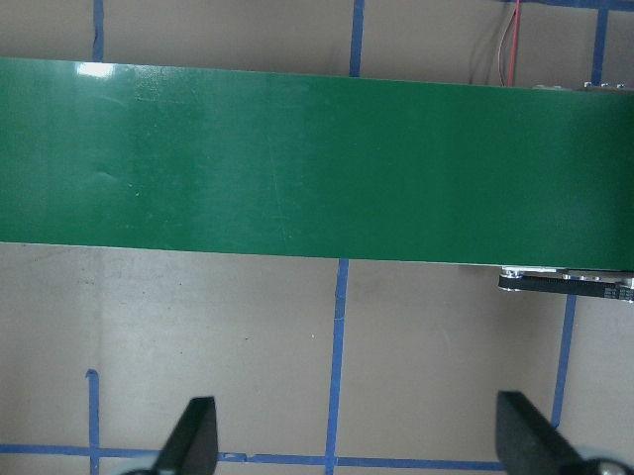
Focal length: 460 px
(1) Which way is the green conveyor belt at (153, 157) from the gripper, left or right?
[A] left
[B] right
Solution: [A]
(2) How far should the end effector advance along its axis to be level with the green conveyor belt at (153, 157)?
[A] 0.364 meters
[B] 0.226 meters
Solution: [B]
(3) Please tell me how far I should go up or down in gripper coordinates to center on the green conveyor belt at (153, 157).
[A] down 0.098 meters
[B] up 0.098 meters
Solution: [B]
